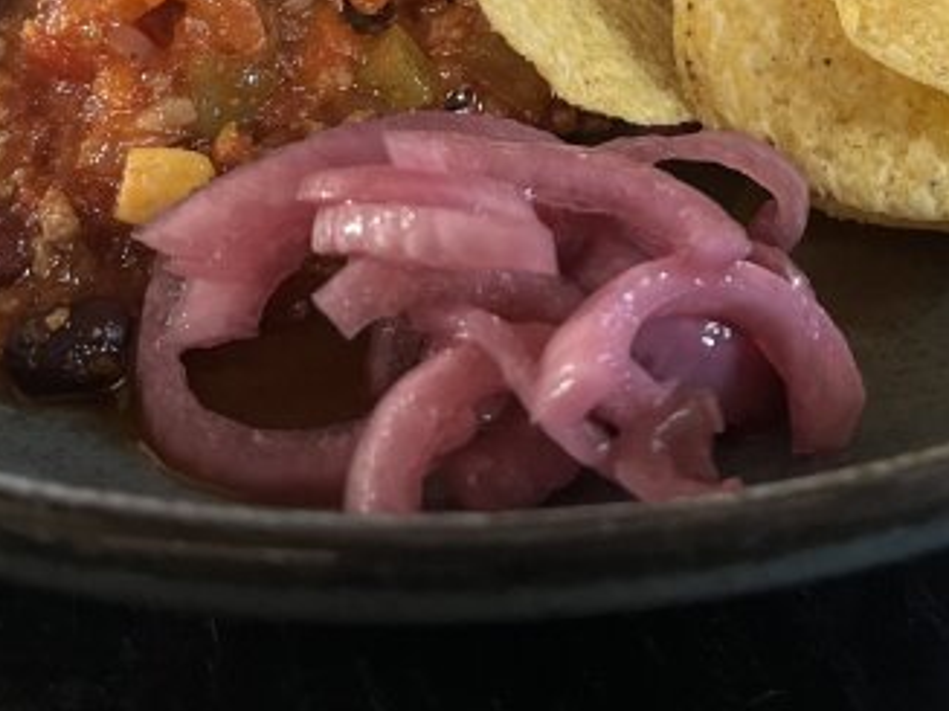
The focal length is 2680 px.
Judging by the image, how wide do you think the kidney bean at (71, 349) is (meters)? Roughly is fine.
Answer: Maybe 0.01 m.
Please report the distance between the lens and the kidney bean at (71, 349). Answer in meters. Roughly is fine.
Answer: The depth is 0.33 m.
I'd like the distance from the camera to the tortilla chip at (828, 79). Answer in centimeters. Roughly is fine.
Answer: The tortilla chip at (828, 79) sits about 36 cm away.
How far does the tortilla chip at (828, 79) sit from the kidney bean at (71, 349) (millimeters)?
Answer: Straight line: 108 mm.
